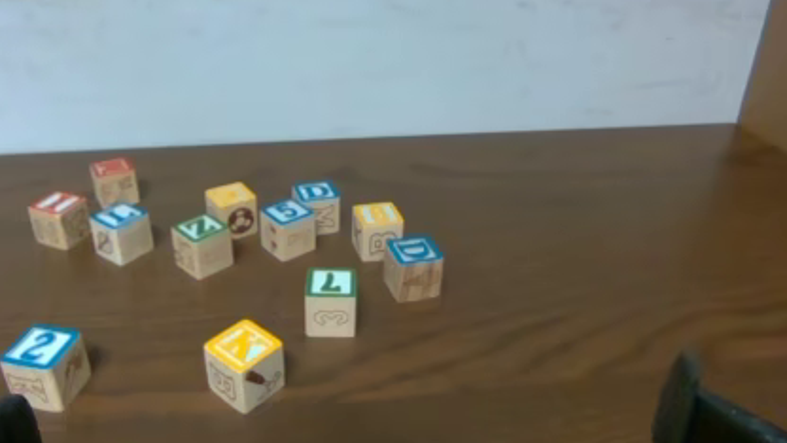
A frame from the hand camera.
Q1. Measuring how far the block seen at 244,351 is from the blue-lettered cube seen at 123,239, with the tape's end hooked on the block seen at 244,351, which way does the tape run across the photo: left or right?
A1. Left

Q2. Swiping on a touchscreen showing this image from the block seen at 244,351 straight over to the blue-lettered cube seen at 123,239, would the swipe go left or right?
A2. Left

